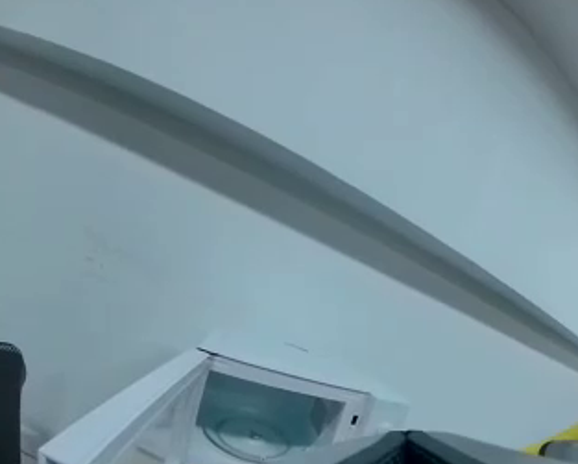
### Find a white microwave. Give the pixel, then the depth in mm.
x=263, y=407, 741 millimetres

